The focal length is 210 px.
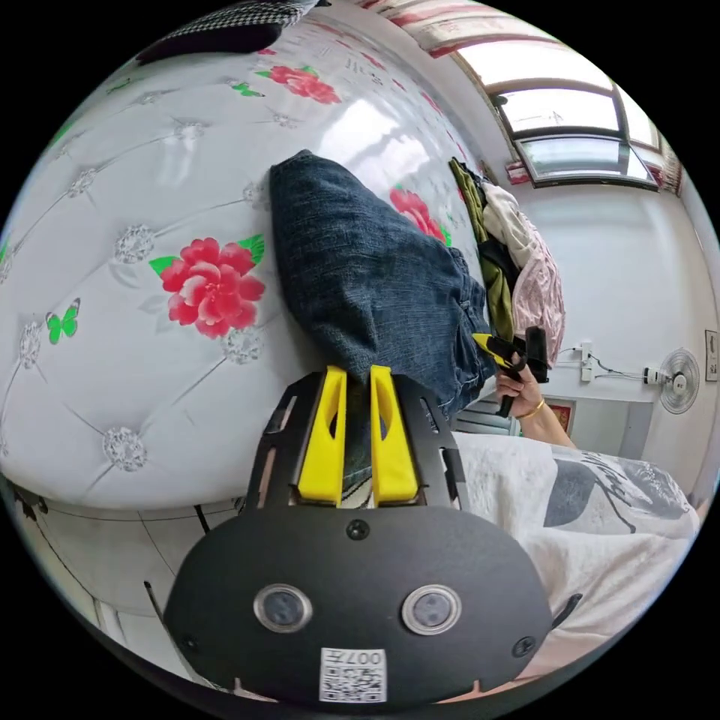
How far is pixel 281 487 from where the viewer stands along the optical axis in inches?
2.38

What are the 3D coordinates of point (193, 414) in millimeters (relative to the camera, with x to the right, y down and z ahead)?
(-129, 38, 125)

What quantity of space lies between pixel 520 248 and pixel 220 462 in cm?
105.5

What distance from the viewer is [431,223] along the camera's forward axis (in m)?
0.377

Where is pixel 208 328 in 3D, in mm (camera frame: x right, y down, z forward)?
(-121, -28, 135)

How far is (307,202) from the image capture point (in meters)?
0.148

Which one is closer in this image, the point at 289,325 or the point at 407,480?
the point at 407,480

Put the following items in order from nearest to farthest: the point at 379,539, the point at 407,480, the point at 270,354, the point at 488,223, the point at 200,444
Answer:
the point at 379,539 → the point at 407,480 → the point at 200,444 → the point at 270,354 → the point at 488,223

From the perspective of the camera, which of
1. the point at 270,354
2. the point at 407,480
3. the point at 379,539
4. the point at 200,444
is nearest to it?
the point at 379,539

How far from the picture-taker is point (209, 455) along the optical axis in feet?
0.431

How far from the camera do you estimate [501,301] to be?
0.685 metres

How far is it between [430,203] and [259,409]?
521 mm

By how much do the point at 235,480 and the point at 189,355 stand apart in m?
0.110

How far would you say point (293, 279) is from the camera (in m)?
0.167

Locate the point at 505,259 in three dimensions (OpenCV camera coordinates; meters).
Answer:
(0.570, -0.422, 0.669)

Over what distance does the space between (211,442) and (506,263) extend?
3.258 ft

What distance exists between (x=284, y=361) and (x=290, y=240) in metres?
0.108

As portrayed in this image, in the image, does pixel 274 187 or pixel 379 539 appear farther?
pixel 274 187

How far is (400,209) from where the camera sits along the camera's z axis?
0.304 metres

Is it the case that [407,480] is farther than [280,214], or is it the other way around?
[280,214]

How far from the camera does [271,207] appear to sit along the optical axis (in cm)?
16.3

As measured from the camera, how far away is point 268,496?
0.057 m

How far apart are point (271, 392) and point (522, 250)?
97.8 centimetres
